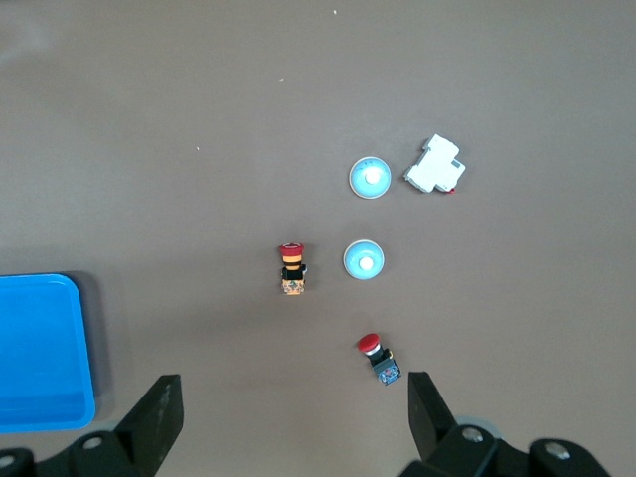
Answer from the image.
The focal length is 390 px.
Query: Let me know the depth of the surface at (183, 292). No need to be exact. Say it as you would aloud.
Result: Six hundred thirty-three millimetres
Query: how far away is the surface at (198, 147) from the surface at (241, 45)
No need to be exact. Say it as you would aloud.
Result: One hundred sixty-nine millimetres
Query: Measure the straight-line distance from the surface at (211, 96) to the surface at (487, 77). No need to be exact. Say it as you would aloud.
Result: Four hundred twenty-two millimetres
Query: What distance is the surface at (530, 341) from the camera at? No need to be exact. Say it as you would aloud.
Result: Six hundred twenty-five millimetres
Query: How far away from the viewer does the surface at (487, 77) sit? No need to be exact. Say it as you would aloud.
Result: Five hundred seventy-five millimetres
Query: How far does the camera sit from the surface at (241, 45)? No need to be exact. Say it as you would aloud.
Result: Five hundred eighty-one millimetres
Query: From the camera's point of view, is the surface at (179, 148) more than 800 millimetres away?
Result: No
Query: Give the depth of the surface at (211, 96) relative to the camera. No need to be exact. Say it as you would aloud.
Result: Five hundred ninety-two millimetres
